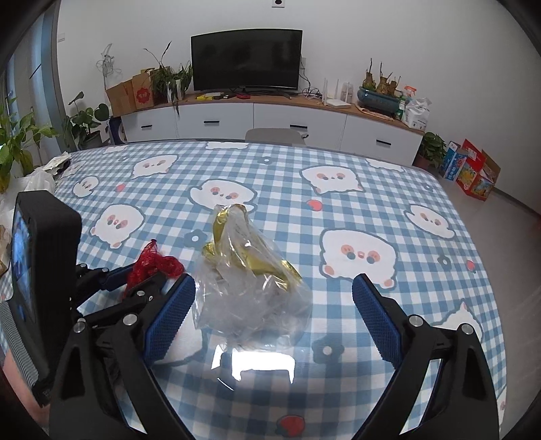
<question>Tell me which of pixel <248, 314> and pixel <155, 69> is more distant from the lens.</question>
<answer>pixel <155, 69></answer>
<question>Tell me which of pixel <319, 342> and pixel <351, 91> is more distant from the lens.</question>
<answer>pixel <351, 91></answer>
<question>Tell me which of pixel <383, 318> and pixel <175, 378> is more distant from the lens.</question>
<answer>pixel <175, 378></answer>
